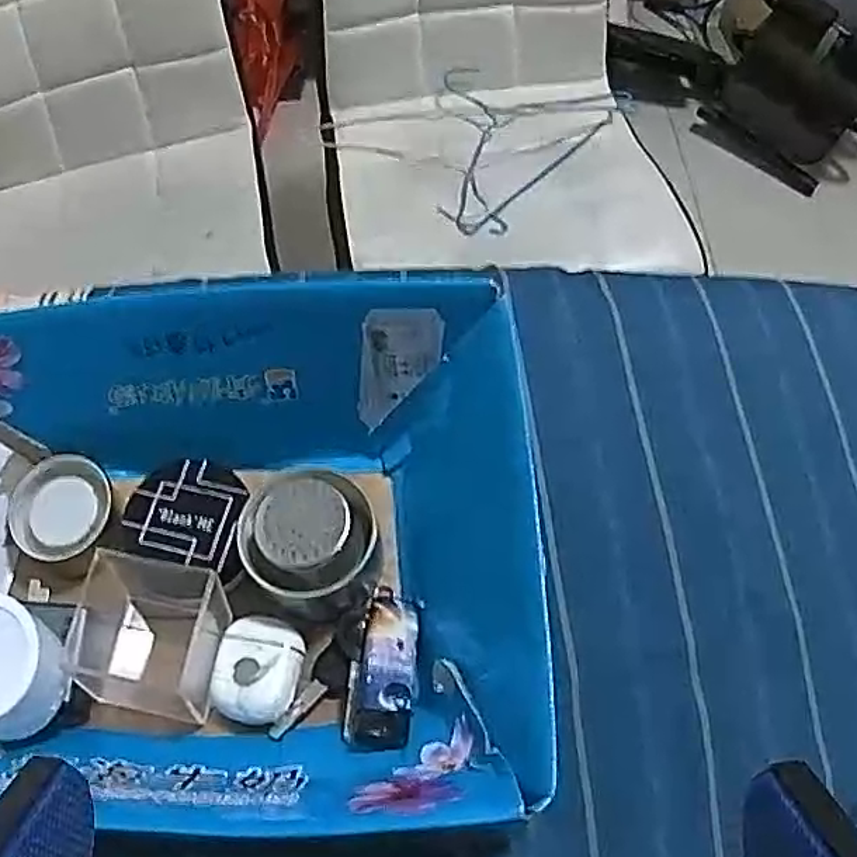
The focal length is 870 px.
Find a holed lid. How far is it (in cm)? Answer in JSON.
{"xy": [306, 538], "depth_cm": 40.5}
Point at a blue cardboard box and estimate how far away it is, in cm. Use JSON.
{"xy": [493, 531], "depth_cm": 37.9}
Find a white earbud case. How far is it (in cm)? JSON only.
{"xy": [257, 668], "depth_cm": 41.6}
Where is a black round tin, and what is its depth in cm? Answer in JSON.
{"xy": [181, 523], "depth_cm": 44.7}
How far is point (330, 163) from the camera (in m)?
1.026
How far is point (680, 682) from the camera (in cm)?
43.5
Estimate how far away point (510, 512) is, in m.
0.370
